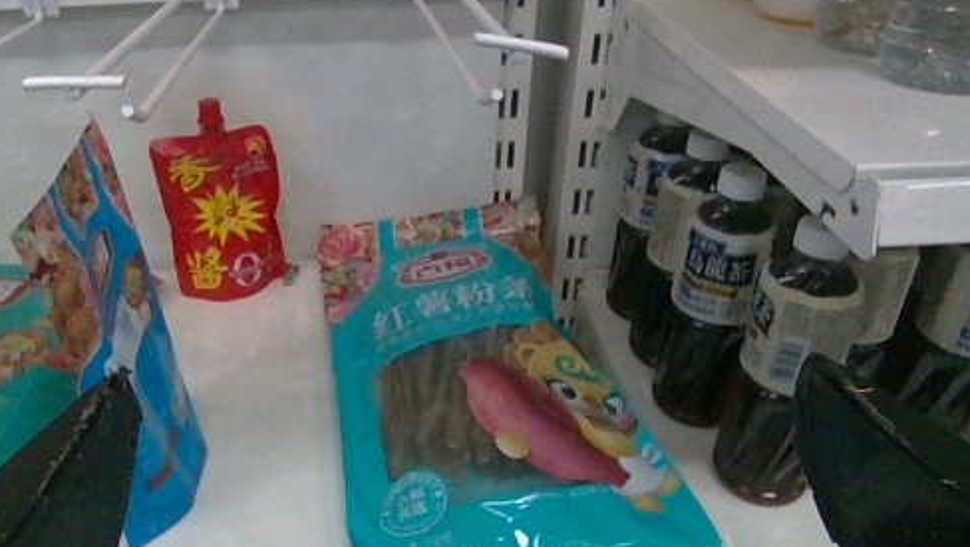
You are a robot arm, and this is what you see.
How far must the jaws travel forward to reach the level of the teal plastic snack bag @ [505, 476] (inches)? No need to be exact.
10 inches.

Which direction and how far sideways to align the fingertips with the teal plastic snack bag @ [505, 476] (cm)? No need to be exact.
Close to 6 centimetres to the right.

